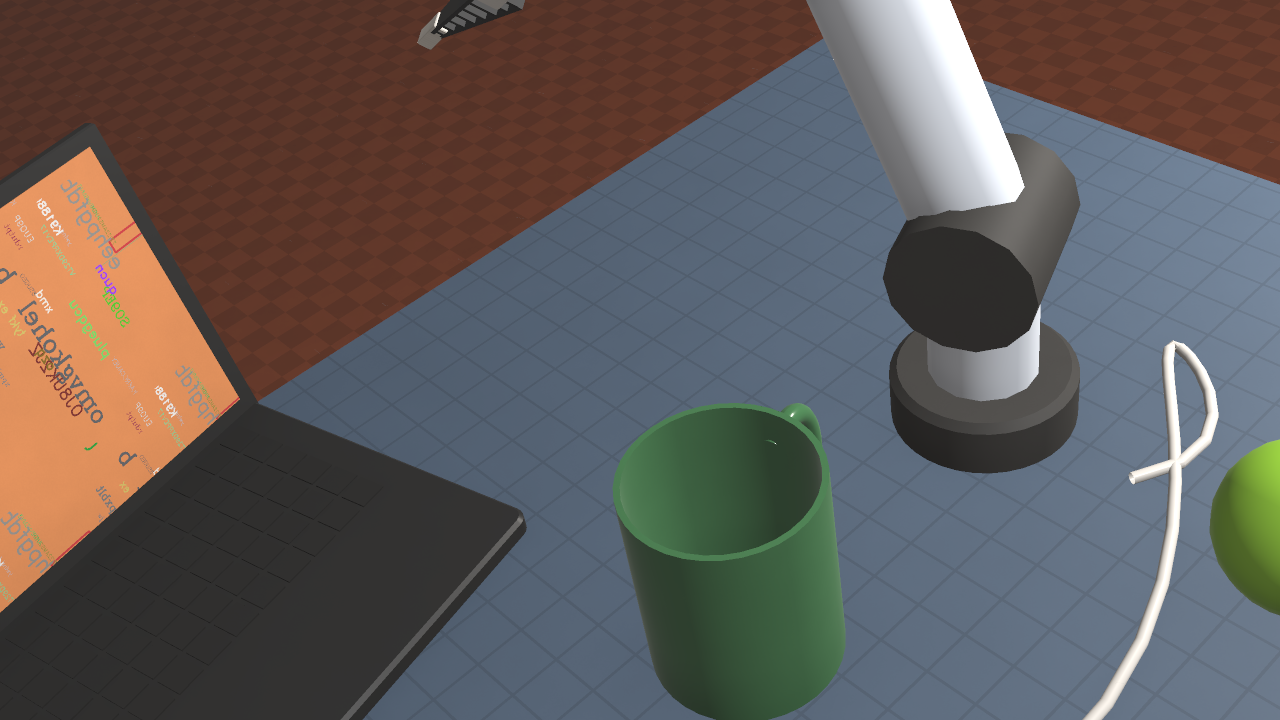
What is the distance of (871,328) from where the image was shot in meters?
0.834

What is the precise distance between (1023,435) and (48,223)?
19.53 inches

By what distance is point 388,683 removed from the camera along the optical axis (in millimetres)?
690

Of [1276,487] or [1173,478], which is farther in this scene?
[1173,478]

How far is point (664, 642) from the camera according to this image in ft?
2.085

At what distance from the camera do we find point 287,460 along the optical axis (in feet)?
2.647

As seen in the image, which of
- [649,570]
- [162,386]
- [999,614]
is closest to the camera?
[649,570]

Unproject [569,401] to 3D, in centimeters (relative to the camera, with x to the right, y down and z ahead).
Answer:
(-4.0, 2.3, 82.7)

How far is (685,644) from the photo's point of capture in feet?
2.045

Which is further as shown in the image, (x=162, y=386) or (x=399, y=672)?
(x=162, y=386)

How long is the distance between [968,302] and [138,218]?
1.416ft

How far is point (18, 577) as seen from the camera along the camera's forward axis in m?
0.748

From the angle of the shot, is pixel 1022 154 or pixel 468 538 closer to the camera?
pixel 1022 154

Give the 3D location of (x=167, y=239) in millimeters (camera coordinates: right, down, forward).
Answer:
(-801, -204, 2491)

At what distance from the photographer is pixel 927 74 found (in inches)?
24.65

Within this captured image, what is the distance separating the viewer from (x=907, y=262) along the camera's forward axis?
674mm

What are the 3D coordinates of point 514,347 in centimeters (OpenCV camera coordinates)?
(-7.4, -0.7, 87.1)

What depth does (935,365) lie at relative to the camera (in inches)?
28.89

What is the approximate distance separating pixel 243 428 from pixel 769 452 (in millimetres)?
334

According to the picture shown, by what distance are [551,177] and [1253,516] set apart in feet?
6.293

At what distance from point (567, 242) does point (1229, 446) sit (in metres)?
0.418

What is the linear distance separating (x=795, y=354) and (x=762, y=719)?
0.800 ft

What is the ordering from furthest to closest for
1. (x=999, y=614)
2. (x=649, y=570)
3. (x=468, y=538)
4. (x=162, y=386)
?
(x=162, y=386) > (x=468, y=538) > (x=999, y=614) > (x=649, y=570)
